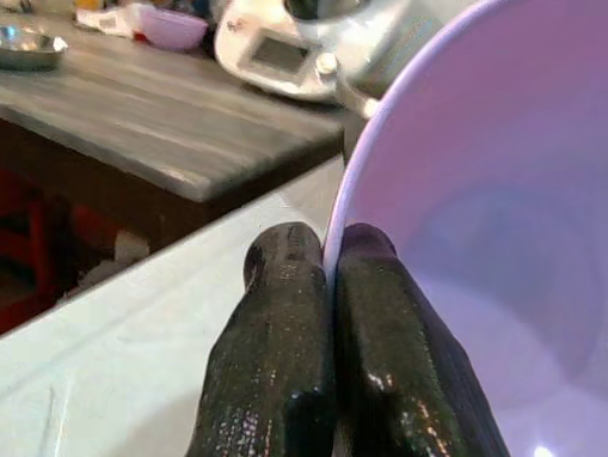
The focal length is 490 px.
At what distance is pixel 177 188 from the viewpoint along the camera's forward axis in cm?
40.9

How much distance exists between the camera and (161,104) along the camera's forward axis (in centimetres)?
58.5

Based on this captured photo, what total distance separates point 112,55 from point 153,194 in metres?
0.49

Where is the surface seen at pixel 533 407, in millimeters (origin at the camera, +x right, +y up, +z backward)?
(66, -51, -143)

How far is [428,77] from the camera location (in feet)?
0.28

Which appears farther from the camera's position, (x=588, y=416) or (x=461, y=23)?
(x=588, y=416)

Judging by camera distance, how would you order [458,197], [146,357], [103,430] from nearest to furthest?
[458,197] → [103,430] → [146,357]

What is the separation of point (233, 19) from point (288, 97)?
0.17 meters

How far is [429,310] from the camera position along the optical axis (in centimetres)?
7.0

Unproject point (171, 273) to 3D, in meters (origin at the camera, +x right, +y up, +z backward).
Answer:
(-0.077, -0.026, -0.277)

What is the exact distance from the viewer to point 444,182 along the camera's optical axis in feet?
0.41

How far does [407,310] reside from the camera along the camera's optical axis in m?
0.07

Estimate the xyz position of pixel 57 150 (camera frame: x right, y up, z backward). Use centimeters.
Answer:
(-24.1, 7.7, -45.9)

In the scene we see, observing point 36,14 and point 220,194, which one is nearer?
point 220,194

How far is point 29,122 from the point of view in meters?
0.46

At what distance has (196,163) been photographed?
0.44 m

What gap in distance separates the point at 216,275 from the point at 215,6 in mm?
948

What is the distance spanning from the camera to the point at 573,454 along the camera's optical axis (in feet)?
0.46

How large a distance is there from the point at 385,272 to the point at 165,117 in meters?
0.52

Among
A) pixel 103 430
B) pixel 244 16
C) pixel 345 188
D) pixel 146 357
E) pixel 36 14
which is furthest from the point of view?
pixel 36 14

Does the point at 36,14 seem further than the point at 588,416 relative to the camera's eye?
Yes

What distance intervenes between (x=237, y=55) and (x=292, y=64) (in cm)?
10.1

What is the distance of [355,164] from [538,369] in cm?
9.6
